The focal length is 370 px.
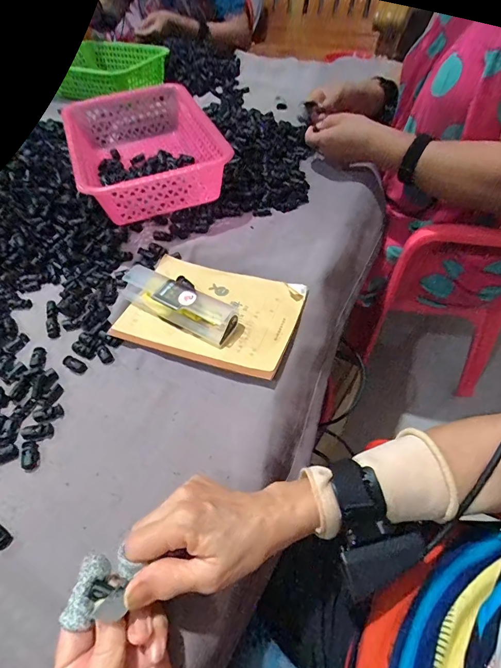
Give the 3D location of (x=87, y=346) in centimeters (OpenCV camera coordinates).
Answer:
(-19.5, 1.5, 43.9)

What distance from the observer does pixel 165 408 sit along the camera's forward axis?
1.269 feet

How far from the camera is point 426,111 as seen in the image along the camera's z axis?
21.22 inches

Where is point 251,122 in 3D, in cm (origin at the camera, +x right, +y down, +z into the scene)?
(0.1, -38.1, 66.4)

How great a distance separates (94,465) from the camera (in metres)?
0.35

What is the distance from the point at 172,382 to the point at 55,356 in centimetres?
14.9

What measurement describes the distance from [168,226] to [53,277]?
179mm

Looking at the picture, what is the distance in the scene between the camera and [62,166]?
606 mm

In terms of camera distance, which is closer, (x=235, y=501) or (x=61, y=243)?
(x=235, y=501)

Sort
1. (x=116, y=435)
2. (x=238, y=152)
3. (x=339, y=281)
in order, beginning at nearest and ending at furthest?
1. (x=116, y=435)
2. (x=339, y=281)
3. (x=238, y=152)

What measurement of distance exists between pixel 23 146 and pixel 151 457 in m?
0.54

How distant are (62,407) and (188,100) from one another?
0.53 m

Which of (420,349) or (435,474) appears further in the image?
(420,349)

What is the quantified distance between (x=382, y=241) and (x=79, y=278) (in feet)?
1.60

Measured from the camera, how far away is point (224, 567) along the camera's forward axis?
252 mm

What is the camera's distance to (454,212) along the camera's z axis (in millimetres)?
627

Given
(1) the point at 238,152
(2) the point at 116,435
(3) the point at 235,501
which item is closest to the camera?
(3) the point at 235,501

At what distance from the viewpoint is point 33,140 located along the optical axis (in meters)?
0.61

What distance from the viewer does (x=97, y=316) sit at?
1.481 feet

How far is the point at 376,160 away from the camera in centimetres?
60.0

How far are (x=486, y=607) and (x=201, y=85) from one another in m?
1.06

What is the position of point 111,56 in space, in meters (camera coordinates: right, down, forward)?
(-0.365, -0.726, 0.962)
